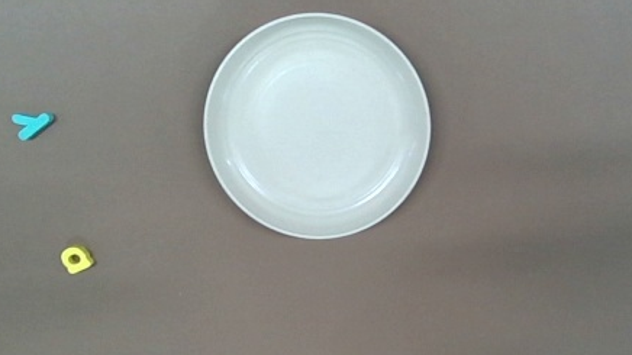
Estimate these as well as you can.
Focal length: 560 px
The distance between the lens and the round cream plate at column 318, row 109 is 50.7 cm.
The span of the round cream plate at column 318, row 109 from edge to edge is 19.7 cm.
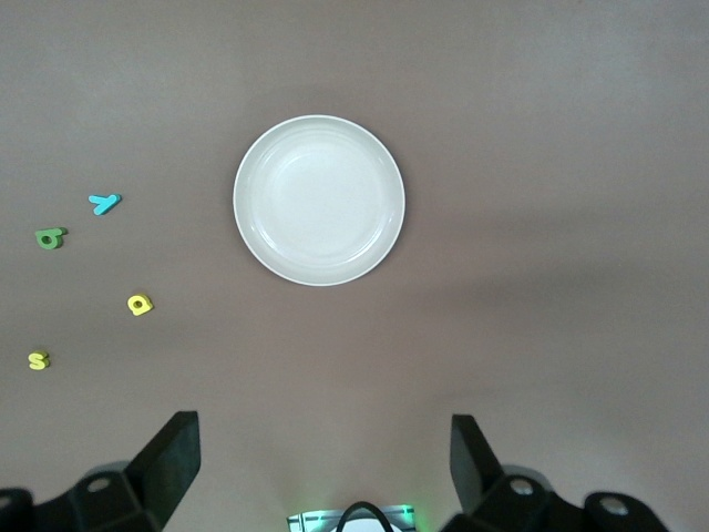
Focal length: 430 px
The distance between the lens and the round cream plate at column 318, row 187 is 51.2 cm.
